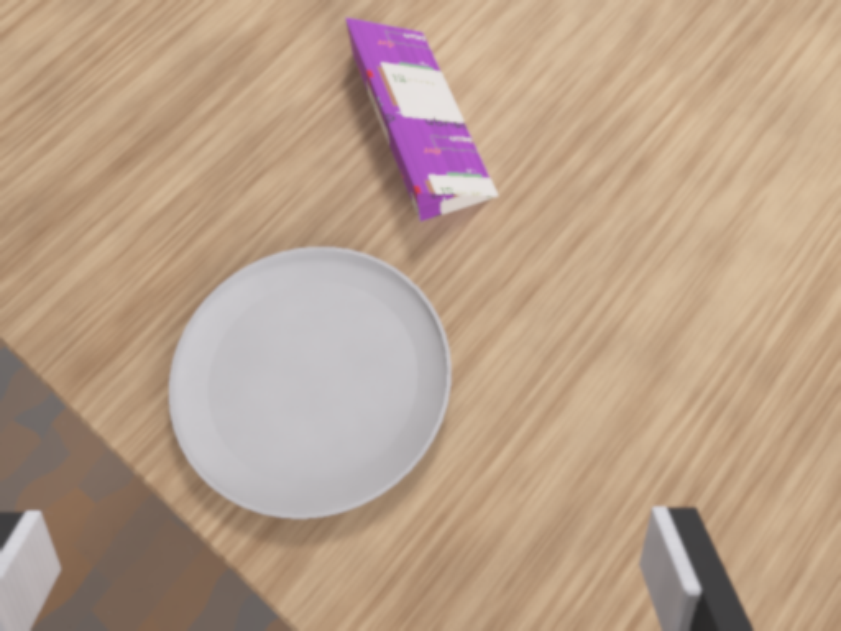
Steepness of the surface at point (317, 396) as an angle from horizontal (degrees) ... 0°
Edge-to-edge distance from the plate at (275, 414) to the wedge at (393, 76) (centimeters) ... 3.4 cm
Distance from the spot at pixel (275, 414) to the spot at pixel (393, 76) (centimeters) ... 19.7 cm
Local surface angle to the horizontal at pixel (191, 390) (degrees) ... 20°
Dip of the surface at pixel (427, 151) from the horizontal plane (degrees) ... 33°
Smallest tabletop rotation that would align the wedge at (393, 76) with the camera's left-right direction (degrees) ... 71°
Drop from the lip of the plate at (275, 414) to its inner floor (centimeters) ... 0.8 cm
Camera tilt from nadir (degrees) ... 23°
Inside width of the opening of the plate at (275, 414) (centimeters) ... 13.3 cm
